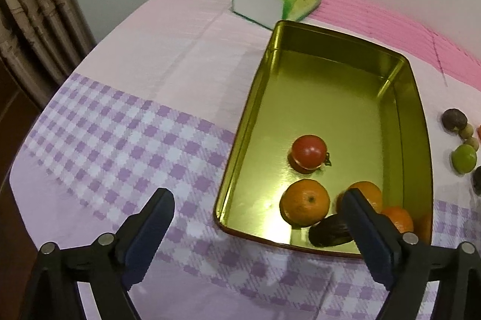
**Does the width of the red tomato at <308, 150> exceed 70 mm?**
No.

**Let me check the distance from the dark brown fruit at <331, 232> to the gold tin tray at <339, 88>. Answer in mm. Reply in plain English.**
Close to 173 mm.

